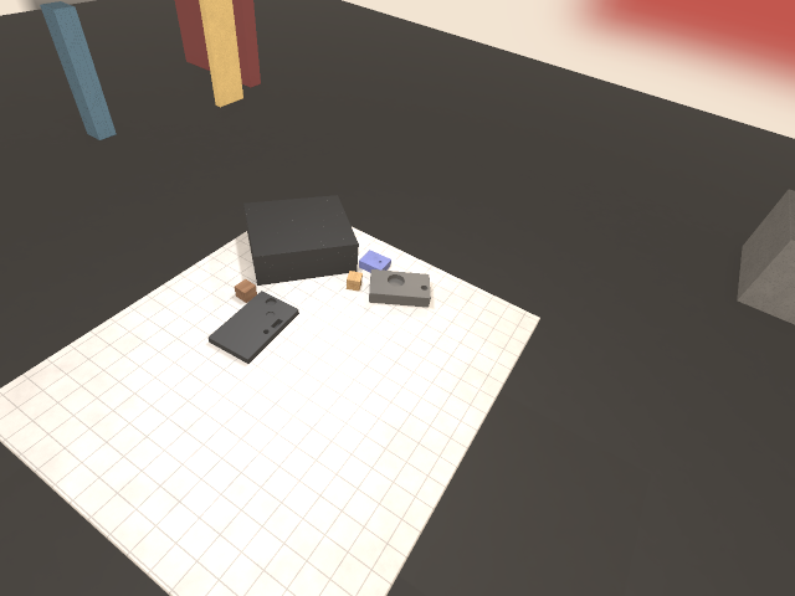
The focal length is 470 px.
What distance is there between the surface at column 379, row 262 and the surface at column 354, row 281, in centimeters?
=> 10.6 cm
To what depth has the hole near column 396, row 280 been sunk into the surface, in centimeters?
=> 1.5 cm
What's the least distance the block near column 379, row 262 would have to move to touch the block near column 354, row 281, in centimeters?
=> 4.5 cm
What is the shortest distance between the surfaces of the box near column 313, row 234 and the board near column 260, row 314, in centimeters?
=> 3.5 cm
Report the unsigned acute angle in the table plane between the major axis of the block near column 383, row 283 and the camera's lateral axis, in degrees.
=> 0°
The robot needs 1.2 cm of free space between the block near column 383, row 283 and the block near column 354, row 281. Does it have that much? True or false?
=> True
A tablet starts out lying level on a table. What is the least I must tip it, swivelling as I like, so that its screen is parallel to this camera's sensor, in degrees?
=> 45°
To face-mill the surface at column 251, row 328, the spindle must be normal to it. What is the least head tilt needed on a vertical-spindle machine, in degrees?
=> 0°
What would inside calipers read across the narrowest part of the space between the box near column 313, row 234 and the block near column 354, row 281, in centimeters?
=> 2.6 cm
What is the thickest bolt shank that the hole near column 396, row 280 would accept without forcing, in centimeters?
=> 4.4 cm
